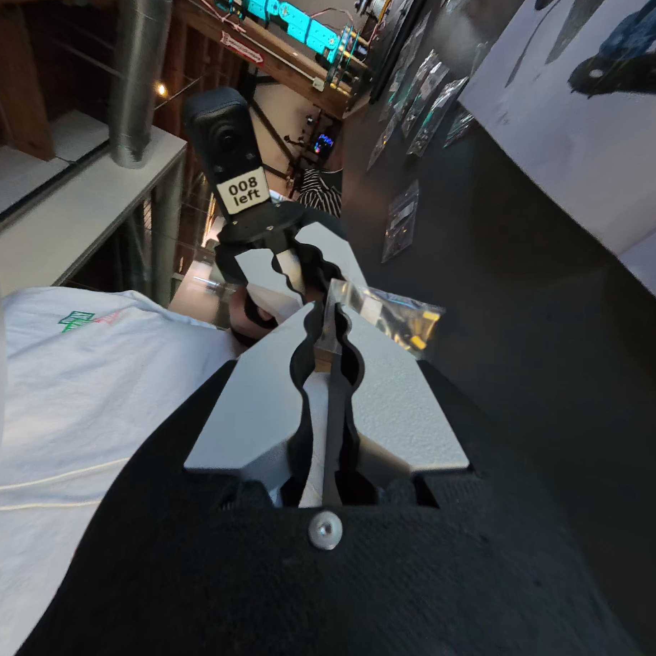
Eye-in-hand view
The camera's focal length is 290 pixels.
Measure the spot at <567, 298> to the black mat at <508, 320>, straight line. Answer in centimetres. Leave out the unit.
2.3
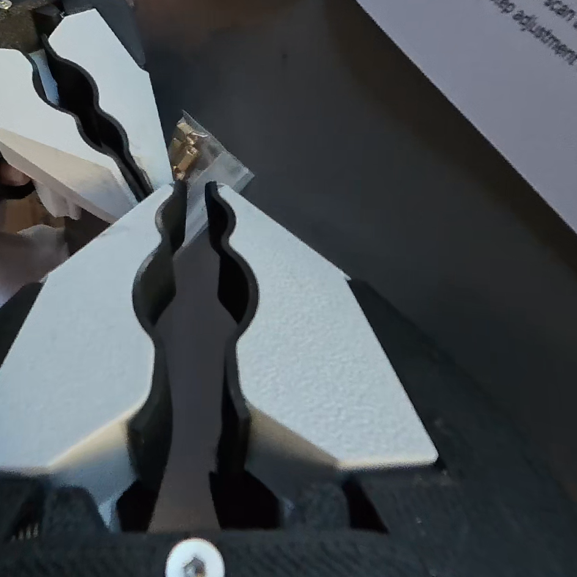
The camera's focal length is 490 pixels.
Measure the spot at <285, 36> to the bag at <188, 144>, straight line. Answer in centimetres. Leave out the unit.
5.2
